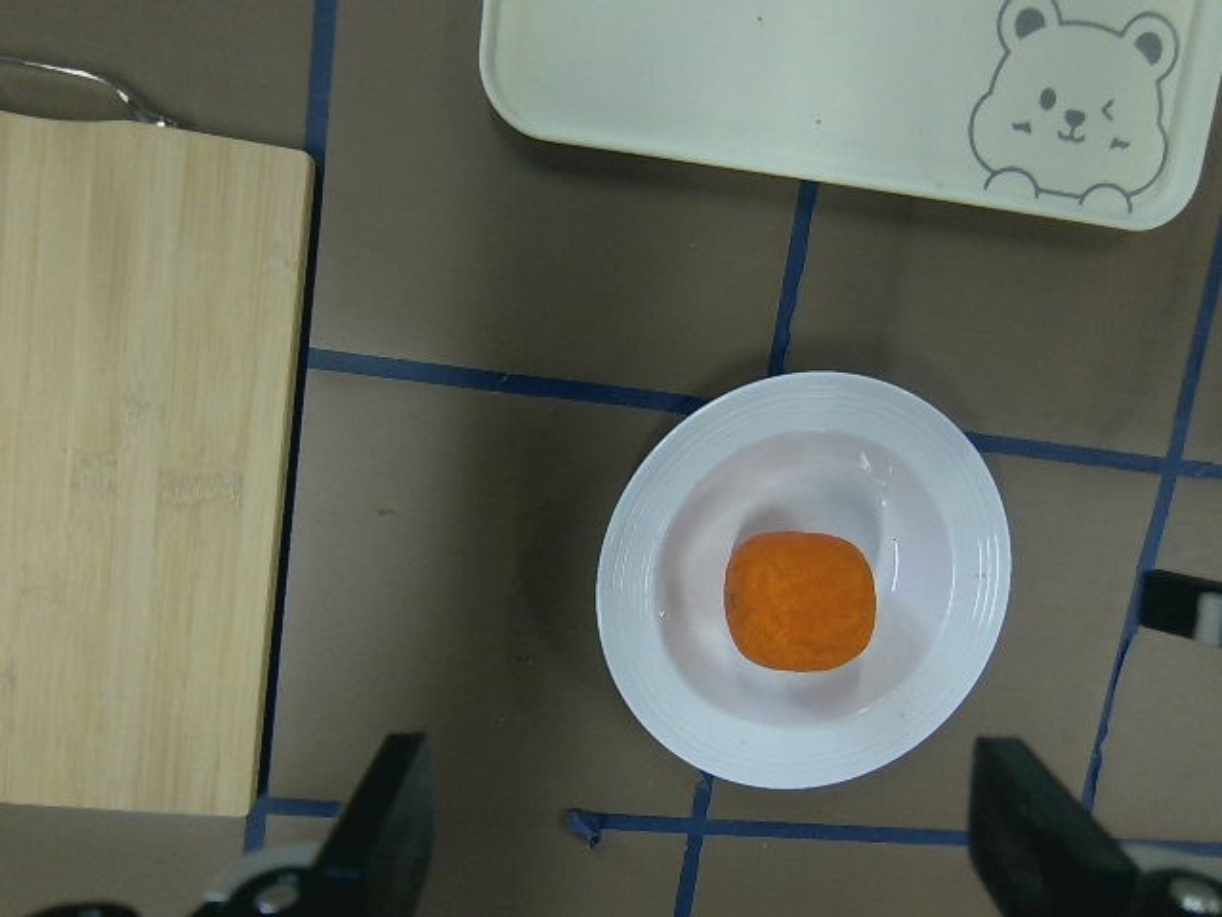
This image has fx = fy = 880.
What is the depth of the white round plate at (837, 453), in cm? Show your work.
Actual span ~ 22.4 cm
Edge pixels: (803, 373), (803, 786)
Apparent span = 786 - 373 = 413 px
Distance from the camera = focal length * actual span / apparent span = 880 * 22.4 / 413 = 47.7 cm
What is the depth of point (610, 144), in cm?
42.7
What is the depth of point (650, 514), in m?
0.440
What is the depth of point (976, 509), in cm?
46.8
